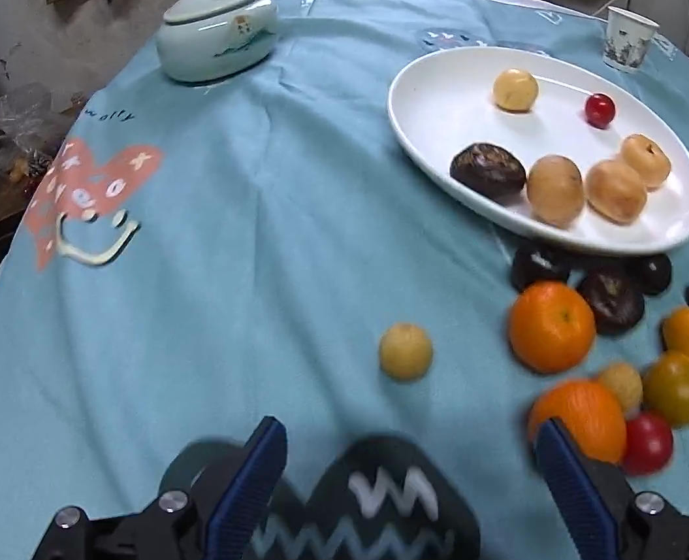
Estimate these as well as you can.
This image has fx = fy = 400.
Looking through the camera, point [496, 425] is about 7 inches away.
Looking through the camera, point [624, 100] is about 11 inches away.
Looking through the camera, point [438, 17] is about 17 inches away.
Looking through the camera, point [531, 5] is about 19 inches away.
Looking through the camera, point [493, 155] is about 9 inches away.
